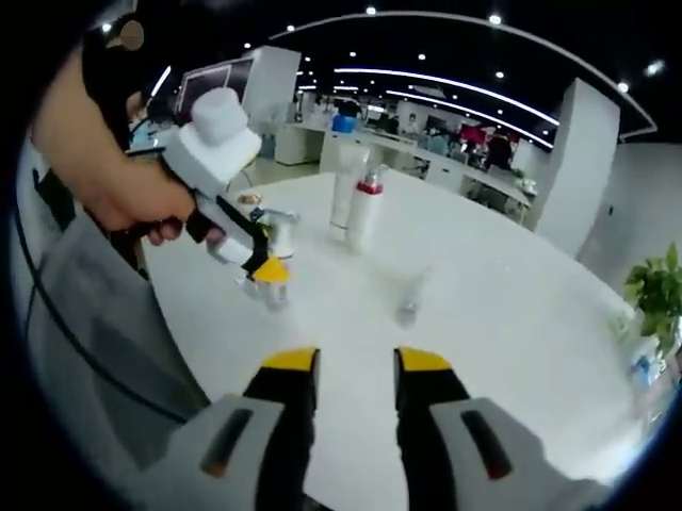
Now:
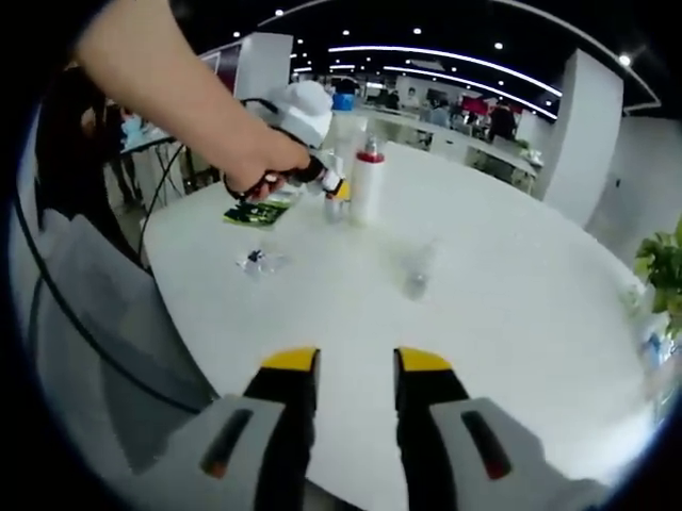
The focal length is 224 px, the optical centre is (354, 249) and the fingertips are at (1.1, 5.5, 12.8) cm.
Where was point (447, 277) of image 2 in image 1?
[439, 303]
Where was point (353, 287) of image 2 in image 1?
[348, 311]
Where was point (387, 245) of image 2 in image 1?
[382, 272]
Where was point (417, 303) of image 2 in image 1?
[407, 330]
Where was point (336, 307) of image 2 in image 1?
[331, 327]
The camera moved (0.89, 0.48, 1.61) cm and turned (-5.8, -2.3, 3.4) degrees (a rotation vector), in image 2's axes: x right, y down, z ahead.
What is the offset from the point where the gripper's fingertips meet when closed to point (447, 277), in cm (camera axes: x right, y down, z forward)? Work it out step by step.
Match in image 1: (439, 303)
Lens distortion: small
Without the rotation = (439, 303) rotated by (5.8, 2.3, -3.4) degrees = (450, 275)
Disparity in x = 450 - 447 = 3 px, too small to triangulate
Depth by eye: about 31.2 cm
Right of the camera: about 13.8 cm
Down from the camera: about 4.3 cm
Offset = (right, down, depth) - fingertips = (13.8, 4.3, 31.2) - (1.1, 5.5, 12.8) = (12.7, -1.2, 18.4) cm
Between the fingers? no
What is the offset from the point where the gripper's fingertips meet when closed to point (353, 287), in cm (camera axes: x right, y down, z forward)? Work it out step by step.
Match in image 1: (348, 311)
Lens distortion: small
Without the rotation = (348, 311) rotated by (5.8, 2.3, -3.4) degrees = (360, 287)
Disparity in x = 360 - 353 = 7 px, too small to triangulate
Depth by eye: about 28.1 cm
Right of the camera: about -0.2 cm
Down from the camera: about 4.9 cm
Offset = (right, down, depth) - fingertips = (-0.2, 4.9, 28.1) - (1.1, 5.5, 12.8) = (-1.3, -0.6, 15.3) cm
Between the fingers? no
